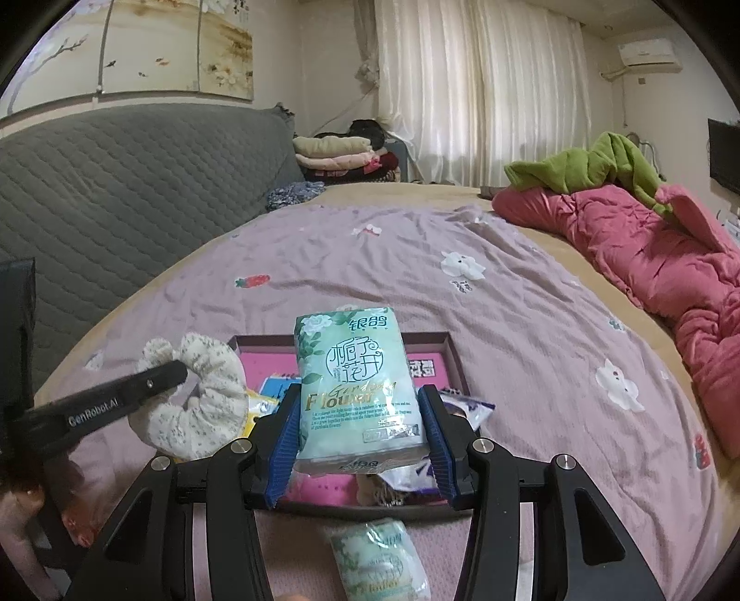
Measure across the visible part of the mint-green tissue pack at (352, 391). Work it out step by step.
Real size ≈ 4.4 cm
Opposite edges: (300, 393), (414, 389)
Apparent size = sqrt((414 - 300)^2 + (393 - 389)^2) = 114 px
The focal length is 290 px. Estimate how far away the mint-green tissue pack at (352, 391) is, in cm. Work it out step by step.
Depth = focal length * real size / apparent size = 290 * 4.4 / 114 = 11.2 cm
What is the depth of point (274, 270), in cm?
58.7
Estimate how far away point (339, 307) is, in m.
0.457
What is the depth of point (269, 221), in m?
0.861
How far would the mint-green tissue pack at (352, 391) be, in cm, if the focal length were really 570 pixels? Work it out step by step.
Depth = focal length * real size / apparent size = 570 * 4.4 / 114 = 22.0 cm
